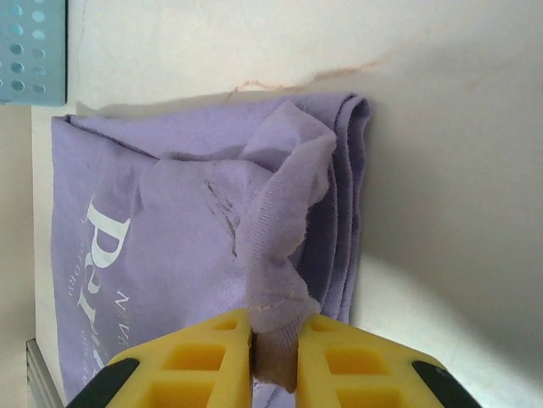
[request] Of the two, the t-shirt located at (170, 229) and pixel (500, 178), which is closest to the camera?
[reply] Of the t-shirt located at (170, 229) and pixel (500, 178), the camera is closer to pixel (500, 178).
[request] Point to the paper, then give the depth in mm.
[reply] No paper in view, so I can't say.
[request] I need the depth offset of pixel (53, 352) relative to the basket located at (30, 47), please. Use mm.
[reply] Seen from the camera, pixel (53, 352) lies further off than the basket located at (30, 47) by about 151 millimetres.
